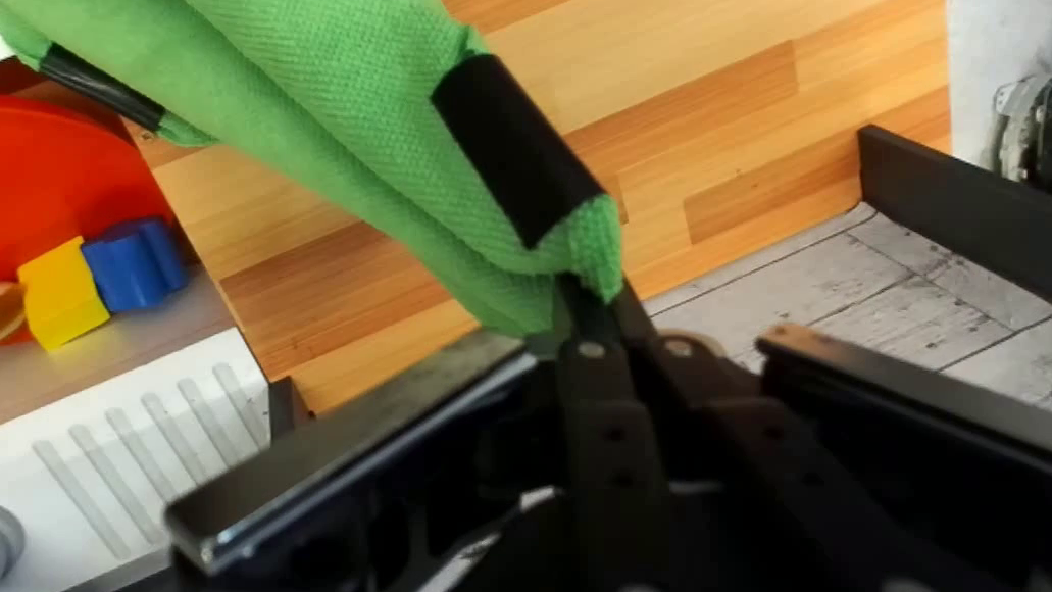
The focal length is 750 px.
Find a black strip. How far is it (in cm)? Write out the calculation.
Pixel: (1038, 239)
Endpoints: (978, 263), (1016, 183)
Span in pixels = sqrt((1016 - 978)^2 + (263 - 183)^2) = 89 px
Physical span: about 4.1 cm
Depth = focal length * physical span / span in pixels = 750 * 4.1 / 89 = 34.6 cm
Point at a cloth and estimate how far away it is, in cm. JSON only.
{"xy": [253, 7], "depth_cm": 16.7}
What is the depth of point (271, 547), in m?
0.086
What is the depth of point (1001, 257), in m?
0.334
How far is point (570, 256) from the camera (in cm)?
15.7
